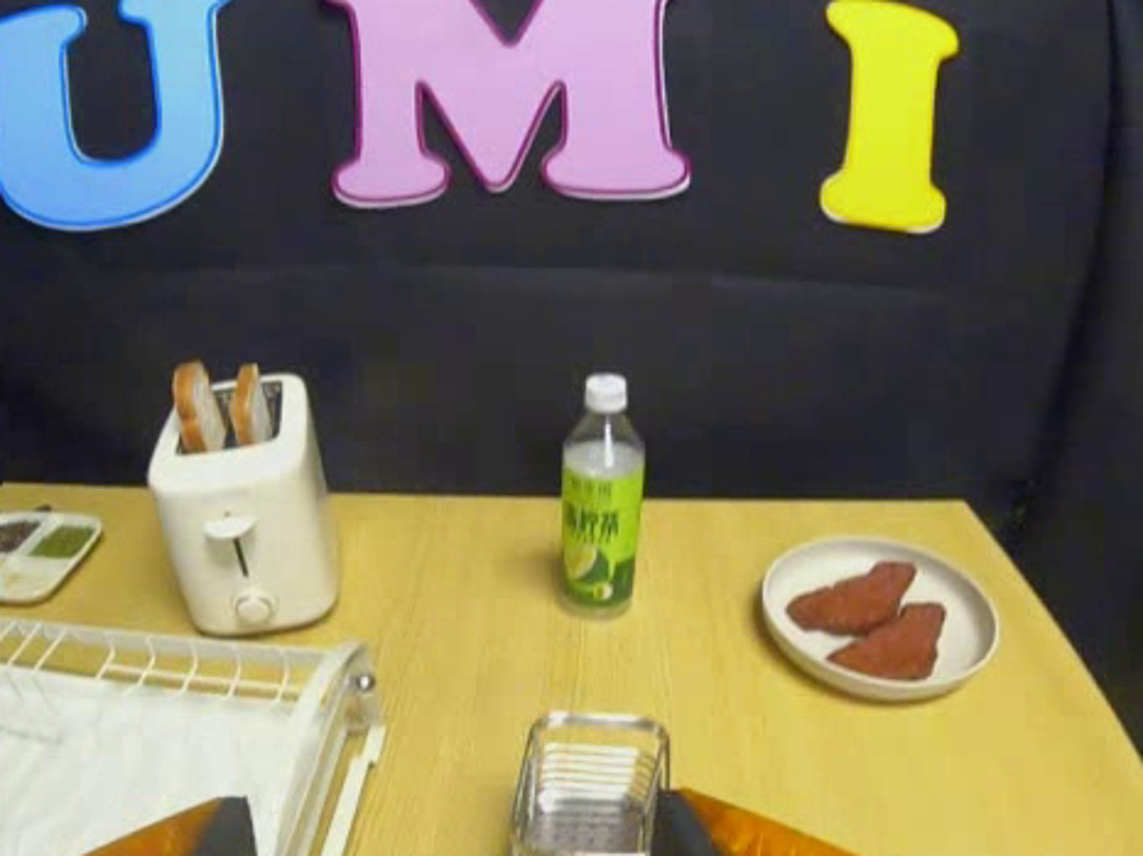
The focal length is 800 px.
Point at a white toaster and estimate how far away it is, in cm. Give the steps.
Position in the image: (234, 501)
Edges: (161, 526), (327, 491)
Span in the image = √((327 − 161)² + (526 − 491)²) = 170 px
Real span ≈ 12.6 cm
Depth = focal length × real span / span in the image = 800 × 12.6 / 170 = 59.3 cm
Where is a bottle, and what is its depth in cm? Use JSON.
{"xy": [604, 452], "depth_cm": 55.4}
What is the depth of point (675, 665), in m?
0.55
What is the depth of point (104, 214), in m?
0.75
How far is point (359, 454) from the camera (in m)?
0.89
